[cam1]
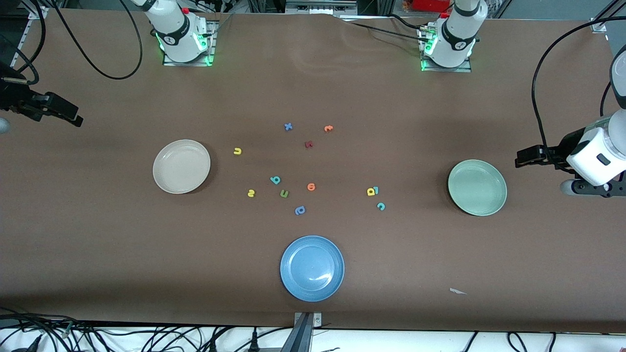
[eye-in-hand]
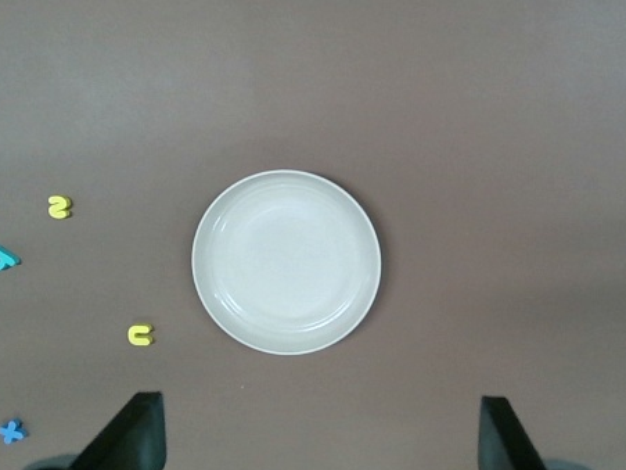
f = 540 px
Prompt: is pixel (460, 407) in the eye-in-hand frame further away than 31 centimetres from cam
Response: yes

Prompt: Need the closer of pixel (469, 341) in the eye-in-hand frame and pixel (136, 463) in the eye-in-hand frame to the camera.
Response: pixel (136, 463) in the eye-in-hand frame

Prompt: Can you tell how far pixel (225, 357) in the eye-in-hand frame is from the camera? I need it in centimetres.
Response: 62.4

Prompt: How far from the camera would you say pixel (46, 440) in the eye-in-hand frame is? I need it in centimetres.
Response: 67.1

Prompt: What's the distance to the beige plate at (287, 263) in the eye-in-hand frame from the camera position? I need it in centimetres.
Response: 58.9

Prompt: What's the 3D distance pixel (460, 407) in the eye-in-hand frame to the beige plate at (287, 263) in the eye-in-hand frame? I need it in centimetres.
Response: 25.4

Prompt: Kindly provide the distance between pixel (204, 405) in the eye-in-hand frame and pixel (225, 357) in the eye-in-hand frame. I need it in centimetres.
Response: 6.6

